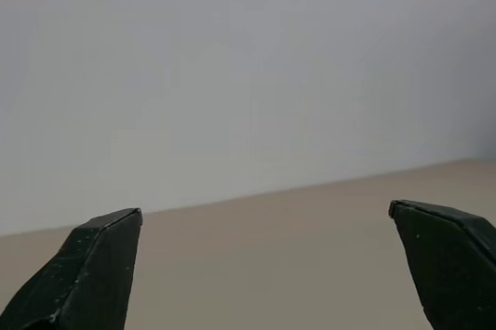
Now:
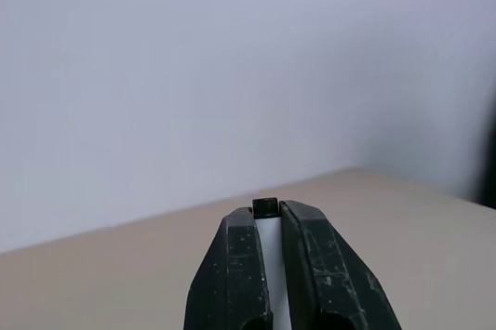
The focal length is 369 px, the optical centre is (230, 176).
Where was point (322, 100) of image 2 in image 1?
[420, 78]
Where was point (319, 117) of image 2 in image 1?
[416, 97]
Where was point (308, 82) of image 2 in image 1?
[406, 57]
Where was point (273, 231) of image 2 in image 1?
moved
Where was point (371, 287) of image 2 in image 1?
on the gripper
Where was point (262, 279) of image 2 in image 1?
on the gripper
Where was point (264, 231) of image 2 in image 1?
moved
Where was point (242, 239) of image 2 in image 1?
on the gripper
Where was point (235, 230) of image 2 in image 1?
on the gripper
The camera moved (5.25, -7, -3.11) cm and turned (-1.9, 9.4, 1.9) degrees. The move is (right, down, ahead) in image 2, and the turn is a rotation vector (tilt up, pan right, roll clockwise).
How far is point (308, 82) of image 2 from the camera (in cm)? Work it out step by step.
In image 1: (406, 57)
Lens distortion: small
With the camera's turn undone = (406, 57) rotated by (1.9, -9.4, -1.9) degrees = (334, 46)
Parallax in y = 46 - 82 = -36 px
Pixels from centre = 46 - 176 = -130 px
Depth = (focal length · move down - pixels from centre · move ahead) / parallax = (369 · (-7) - (-130) · (-3.11)) / (-36) = (-2583 - 404.3) / (-36) = -2987.3 / (-36) = 83.0 cm
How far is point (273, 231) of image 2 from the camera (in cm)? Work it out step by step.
In image 1: it moved, so can't triangulate
Estimated depth ≈ 9.3 cm
